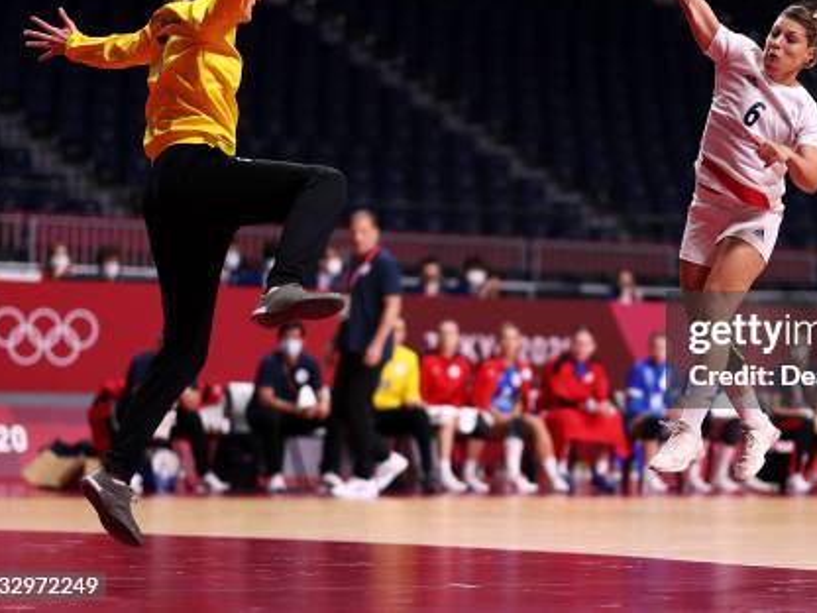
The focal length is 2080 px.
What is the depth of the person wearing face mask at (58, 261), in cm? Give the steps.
Edges: (58, 242), (58, 279)
Actual size ≈ 36.5 cm
Size in the image = 279 − 242 = 37 px
Depth = focal length × actual size ÷ size in the image = 2080 × 36.5 ÷ 37 = 2051.9 cm
